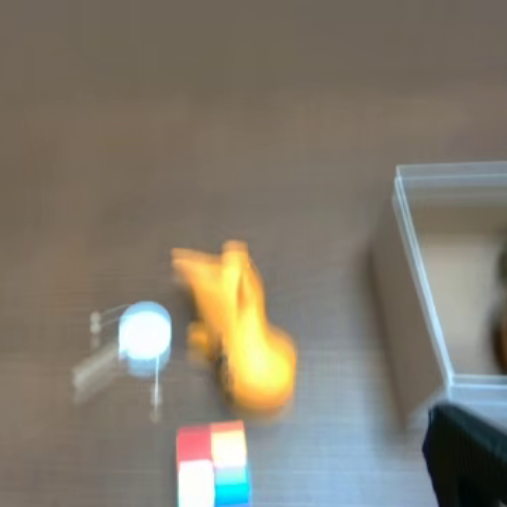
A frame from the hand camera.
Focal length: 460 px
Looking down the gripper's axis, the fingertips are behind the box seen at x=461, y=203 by 32 cm.
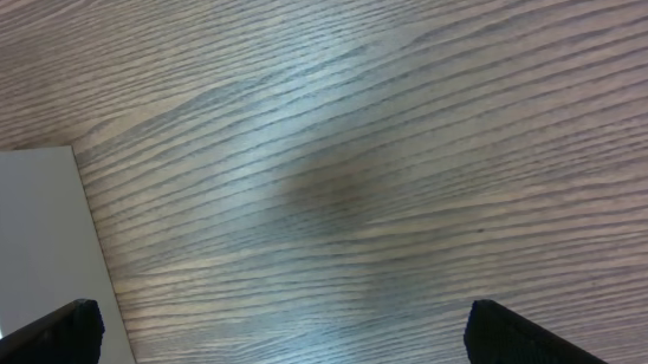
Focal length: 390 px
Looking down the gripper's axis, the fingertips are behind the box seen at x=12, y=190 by 13 cm.
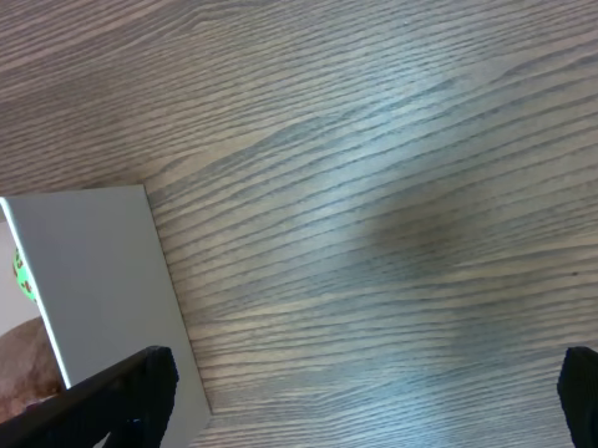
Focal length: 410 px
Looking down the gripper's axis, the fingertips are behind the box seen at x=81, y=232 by 13 cm.
